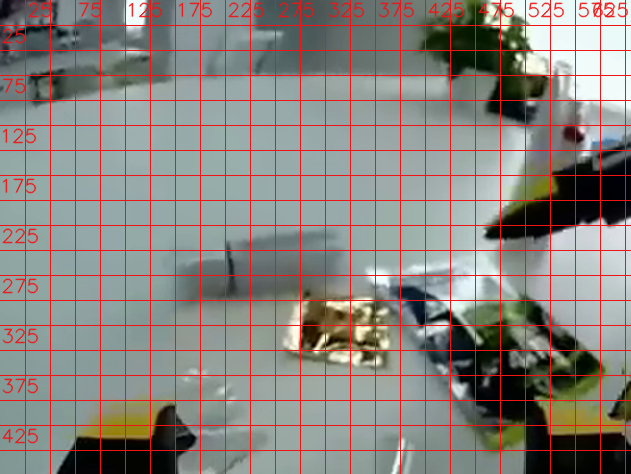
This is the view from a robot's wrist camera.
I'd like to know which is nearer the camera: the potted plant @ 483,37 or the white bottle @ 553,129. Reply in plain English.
It looks like the white bottle is nearer.
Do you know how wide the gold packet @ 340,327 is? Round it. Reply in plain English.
roughly 6 cm
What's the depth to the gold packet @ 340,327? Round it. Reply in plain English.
I'd estimate 24 cm.
